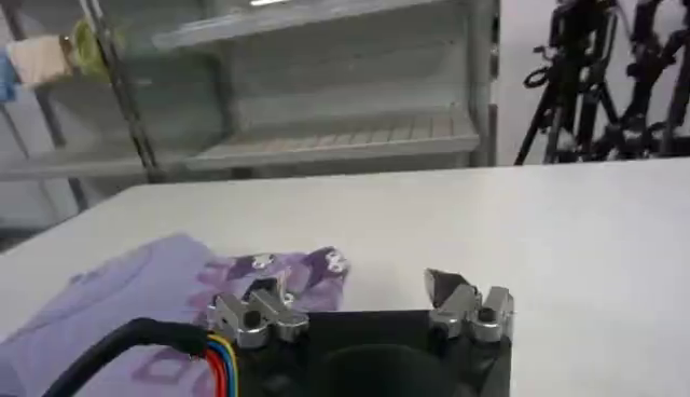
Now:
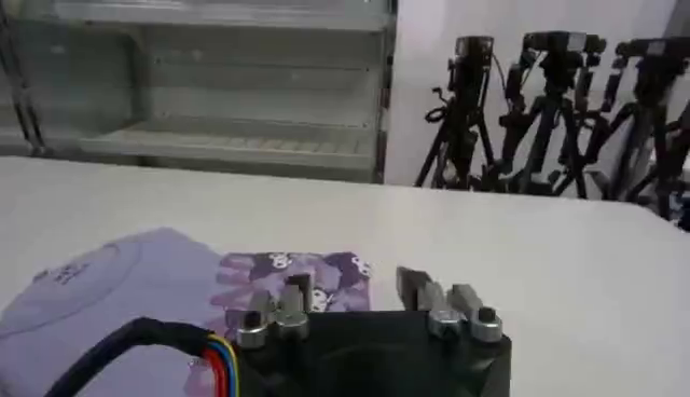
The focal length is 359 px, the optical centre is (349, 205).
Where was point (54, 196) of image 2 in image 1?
[188, 219]
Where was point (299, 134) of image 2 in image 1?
[386, 123]
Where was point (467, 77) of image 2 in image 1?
[579, 26]
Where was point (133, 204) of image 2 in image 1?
[261, 218]
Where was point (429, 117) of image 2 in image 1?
[529, 81]
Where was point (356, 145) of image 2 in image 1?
[451, 126]
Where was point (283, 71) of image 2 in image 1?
[361, 61]
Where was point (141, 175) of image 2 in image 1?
[257, 187]
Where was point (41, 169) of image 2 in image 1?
[168, 193]
